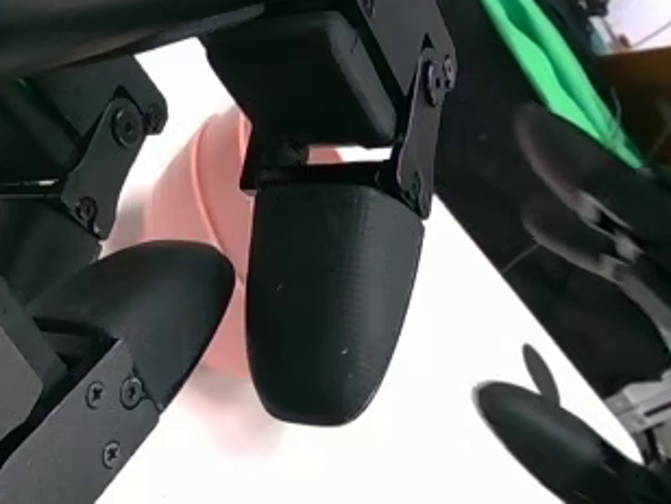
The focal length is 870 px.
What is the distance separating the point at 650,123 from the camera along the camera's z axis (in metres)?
1.286

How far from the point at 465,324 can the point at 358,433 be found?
8.73 inches

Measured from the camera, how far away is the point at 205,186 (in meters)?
0.307

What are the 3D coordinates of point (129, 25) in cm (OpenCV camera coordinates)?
(-1.8, -2.0, 7.4)

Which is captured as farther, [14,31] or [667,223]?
[667,223]

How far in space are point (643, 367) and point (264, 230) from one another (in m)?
1.056

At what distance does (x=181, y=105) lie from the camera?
0.436 metres

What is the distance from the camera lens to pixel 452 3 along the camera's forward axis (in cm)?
89.0

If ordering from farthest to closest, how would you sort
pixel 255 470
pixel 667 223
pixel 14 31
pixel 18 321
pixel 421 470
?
pixel 421 470, pixel 255 470, pixel 667 223, pixel 18 321, pixel 14 31

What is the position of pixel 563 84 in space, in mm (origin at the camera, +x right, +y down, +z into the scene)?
(258, -191, 970)

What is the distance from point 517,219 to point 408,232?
88.3 centimetres

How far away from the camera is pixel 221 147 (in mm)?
313

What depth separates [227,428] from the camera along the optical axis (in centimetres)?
34.5

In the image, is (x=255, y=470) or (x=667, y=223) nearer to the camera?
(x=667, y=223)

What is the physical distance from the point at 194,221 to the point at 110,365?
0.651ft

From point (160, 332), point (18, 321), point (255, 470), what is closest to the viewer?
point (18, 321)

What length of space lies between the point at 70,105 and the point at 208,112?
0.331 m

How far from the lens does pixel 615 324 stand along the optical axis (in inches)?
42.02

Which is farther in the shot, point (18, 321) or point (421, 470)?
point (421, 470)

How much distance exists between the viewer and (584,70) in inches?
48.62

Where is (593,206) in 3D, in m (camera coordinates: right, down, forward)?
(0.069, -0.012, 0.232)

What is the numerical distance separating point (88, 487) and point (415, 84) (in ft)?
0.251

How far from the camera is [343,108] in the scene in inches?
5.15
